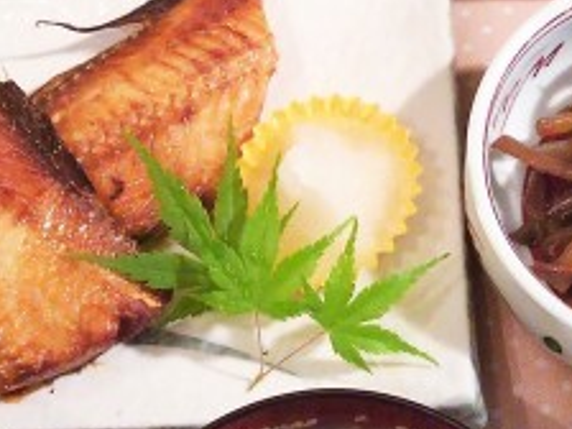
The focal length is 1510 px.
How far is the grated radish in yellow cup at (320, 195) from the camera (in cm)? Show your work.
Edge pixels: (243, 182), (423, 182)
True size ≈ 5.4 cm
Apparent size = 423 - 243 = 180 px
Distance from the camera = focal length × true size / apparent size = 1510 × 5.4 / 180 = 45.3 cm
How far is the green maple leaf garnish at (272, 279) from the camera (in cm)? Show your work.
Edge pixels: (113, 272), (410, 342)
True size ≈ 8.6 cm
Apparent size = √((410 - 113)² + (342 - 272)²) = 305 px
Distance from the camera = focal length × true size / apparent size = 1510 × 8.6 / 305 = 42.6 cm
